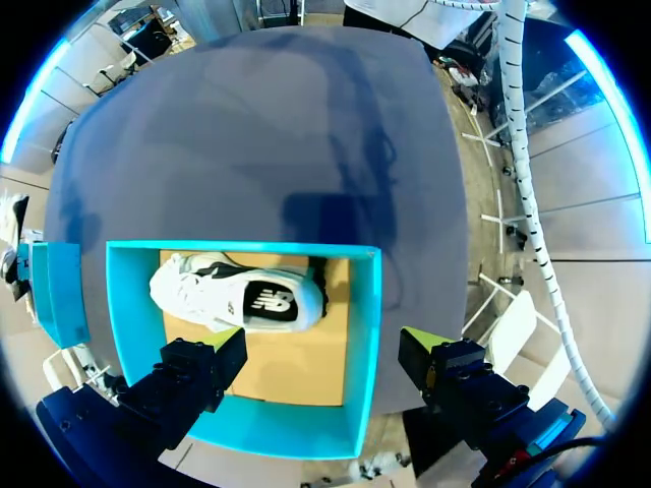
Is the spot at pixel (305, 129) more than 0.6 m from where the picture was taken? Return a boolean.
false
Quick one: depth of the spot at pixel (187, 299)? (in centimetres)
24.4
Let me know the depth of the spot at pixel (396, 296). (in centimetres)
34.5
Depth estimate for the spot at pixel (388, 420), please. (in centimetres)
110.8
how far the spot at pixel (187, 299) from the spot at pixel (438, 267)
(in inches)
16.0
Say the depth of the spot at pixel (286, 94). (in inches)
13.8
